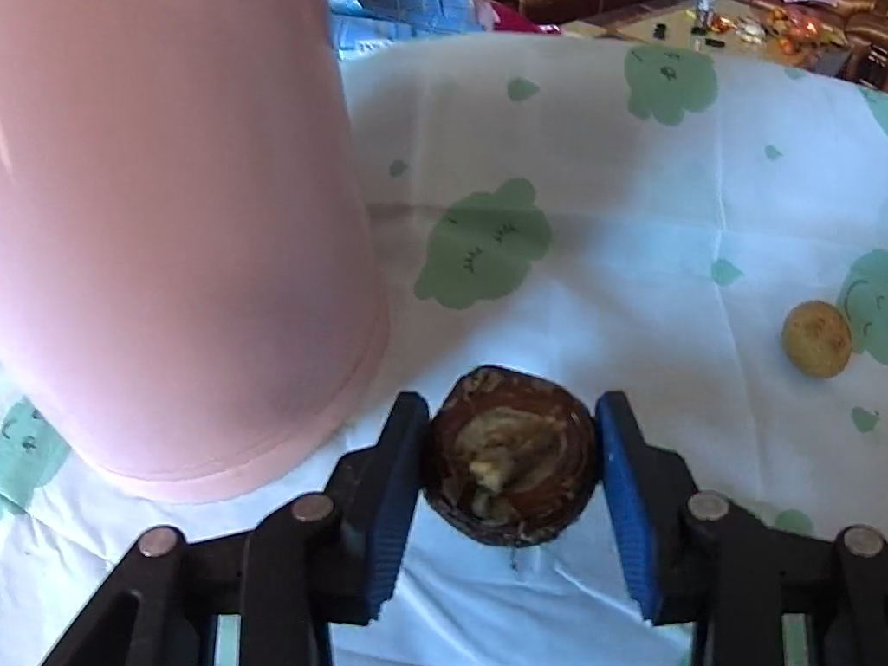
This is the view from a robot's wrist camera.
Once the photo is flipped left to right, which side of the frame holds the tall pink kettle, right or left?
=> Right
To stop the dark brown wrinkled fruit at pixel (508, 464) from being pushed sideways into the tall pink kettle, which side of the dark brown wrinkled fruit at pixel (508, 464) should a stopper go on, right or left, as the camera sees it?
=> Left
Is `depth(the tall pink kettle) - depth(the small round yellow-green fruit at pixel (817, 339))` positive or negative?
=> Negative
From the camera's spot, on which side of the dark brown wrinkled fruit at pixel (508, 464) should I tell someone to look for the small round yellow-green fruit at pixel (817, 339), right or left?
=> Right
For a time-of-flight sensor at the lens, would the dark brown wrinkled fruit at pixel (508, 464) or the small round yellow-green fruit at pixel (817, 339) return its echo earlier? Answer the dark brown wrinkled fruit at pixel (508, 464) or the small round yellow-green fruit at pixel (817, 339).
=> The dark brown wrinkled fruit
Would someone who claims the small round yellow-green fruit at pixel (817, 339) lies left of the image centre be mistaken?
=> Yes
